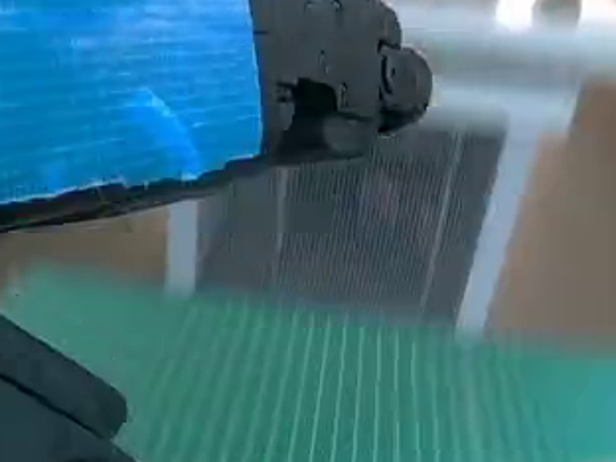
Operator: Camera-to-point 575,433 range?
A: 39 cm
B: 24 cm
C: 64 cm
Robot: A
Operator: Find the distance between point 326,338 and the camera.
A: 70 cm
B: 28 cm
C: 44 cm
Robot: C
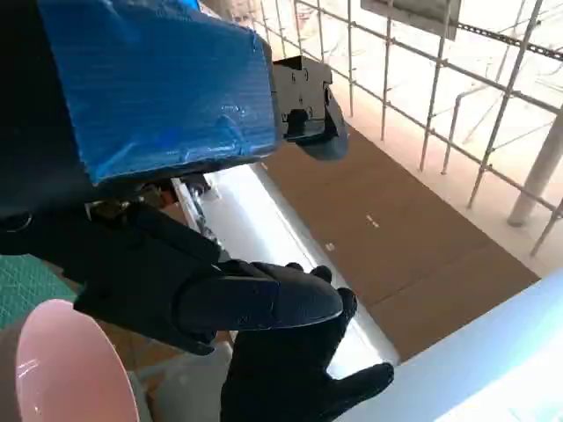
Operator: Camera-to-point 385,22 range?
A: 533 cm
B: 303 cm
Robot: B
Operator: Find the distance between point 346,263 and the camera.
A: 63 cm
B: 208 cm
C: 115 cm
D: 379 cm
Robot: B
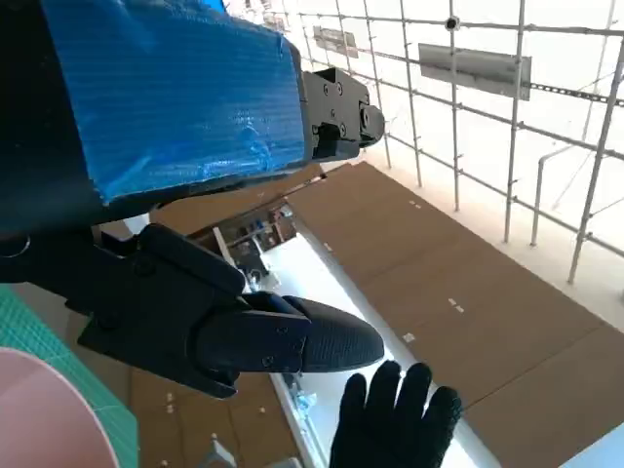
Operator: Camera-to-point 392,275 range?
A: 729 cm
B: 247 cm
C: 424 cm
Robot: B
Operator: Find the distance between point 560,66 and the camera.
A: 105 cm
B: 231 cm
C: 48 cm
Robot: B
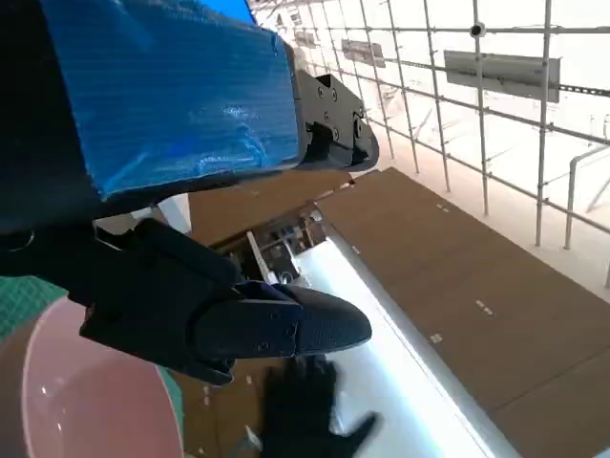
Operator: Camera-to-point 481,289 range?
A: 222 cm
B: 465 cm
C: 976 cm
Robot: A
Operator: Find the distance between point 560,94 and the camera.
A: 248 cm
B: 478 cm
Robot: A
